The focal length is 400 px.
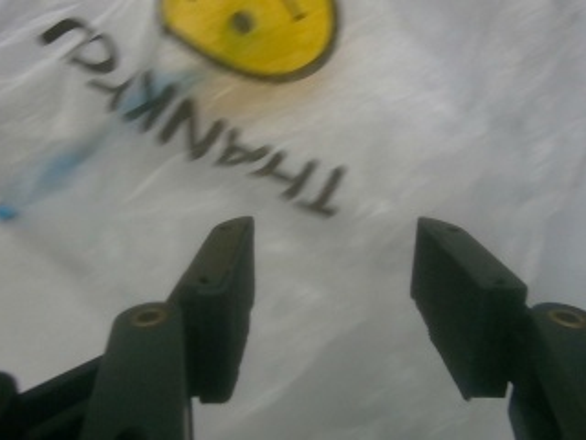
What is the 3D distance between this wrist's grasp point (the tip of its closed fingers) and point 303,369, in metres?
0.07

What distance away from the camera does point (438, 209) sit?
0.19 m

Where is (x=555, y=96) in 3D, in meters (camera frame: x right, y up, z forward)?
(0.146, 0.069, 0.217)

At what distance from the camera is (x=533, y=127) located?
0.686 feet

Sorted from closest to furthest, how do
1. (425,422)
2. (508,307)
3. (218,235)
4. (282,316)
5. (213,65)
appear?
(508,307)
(218,235)
(425,422)
(282,316)
(213,65)

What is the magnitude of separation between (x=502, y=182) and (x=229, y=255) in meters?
0.16

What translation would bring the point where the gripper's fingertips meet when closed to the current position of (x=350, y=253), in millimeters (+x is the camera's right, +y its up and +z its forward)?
(16, -9, 72)

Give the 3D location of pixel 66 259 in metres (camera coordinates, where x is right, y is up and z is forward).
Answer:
(-0.109, -0.019, 0.193)

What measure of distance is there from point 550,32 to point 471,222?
0.476 feet

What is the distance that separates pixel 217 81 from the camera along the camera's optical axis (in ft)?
0.75

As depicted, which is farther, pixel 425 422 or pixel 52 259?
pixel 52 259

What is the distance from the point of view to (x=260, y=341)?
16.9 cm

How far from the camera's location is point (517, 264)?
0.579ft

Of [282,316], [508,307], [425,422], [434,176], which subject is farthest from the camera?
[434,176]

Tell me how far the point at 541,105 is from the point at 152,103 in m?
0.22

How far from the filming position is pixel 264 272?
0.601 ft

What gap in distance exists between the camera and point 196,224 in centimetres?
19.6

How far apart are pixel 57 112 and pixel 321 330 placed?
0.20m

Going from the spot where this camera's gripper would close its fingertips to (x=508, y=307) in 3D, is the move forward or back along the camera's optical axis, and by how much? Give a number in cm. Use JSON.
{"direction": "back", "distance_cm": 4.1}

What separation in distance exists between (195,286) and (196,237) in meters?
0.12

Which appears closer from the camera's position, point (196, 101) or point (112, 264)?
point (112, 264)

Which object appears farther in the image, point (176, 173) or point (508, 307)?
point (176, 173)

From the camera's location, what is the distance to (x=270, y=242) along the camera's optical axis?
0.19 metres

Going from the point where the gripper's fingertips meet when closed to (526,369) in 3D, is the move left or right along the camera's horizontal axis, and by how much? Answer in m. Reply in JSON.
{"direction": "right", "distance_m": 0.029}

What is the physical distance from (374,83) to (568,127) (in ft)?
0.35

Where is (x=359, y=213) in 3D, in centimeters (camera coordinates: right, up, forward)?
(3.3, 0.3, 19.3)

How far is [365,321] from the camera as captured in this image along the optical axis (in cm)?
17.0
